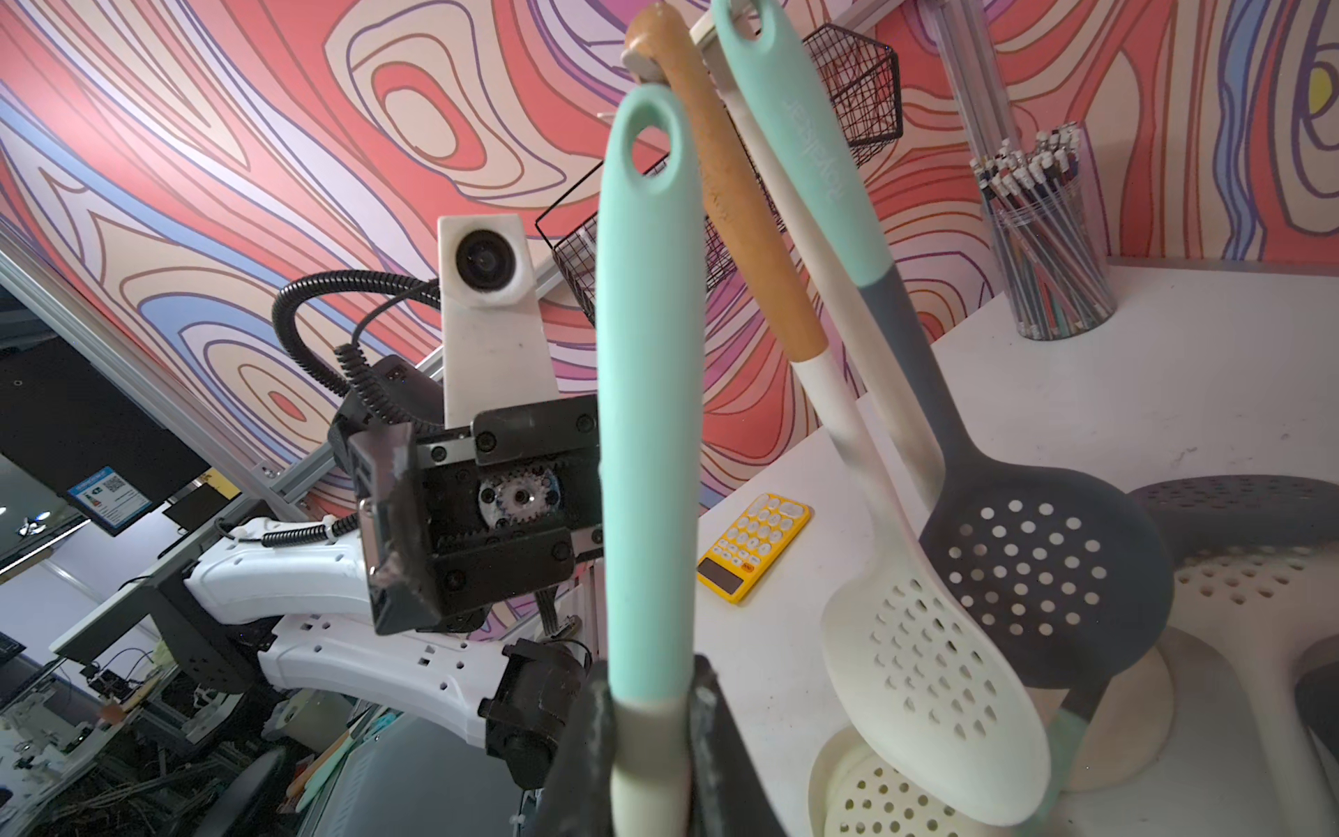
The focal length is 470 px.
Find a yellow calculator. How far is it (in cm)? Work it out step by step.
Position in the image: (754, 542)
Opposite edges: (713, 589), (789, 499)
Size in pixels = √((789 - 713)² + (589 - 499)²) = 118 px
Physical size ≈ 13.7 cm
Depth = focal length × physical size / size in pixels = 470 × 13.7 / 118 = 54.6 cm
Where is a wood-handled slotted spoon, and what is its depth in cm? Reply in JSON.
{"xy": [936, 688], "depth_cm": 24.0}
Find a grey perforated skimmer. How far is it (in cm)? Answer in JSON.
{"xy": [1044, 573], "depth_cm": 23.5}
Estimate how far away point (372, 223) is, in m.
0.549
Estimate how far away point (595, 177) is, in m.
0.565
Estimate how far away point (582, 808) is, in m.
0.060
